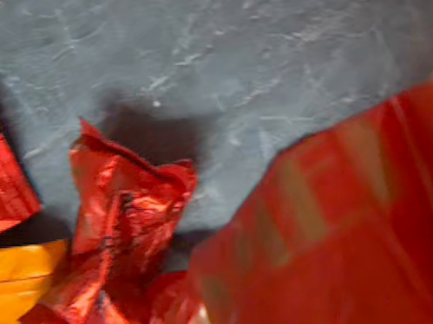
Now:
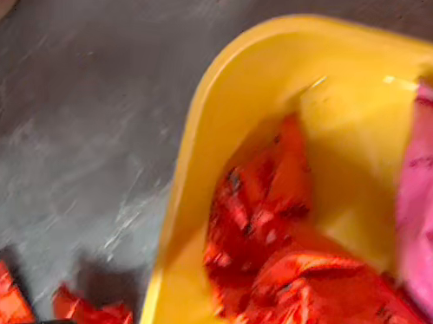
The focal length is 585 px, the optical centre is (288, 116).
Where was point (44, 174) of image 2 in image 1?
out of view
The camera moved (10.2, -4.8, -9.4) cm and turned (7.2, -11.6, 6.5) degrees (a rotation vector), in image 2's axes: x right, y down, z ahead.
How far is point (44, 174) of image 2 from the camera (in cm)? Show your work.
Match in image 1: out of view, so can't triangulate
Depth by eye ≈ 36.8 cm
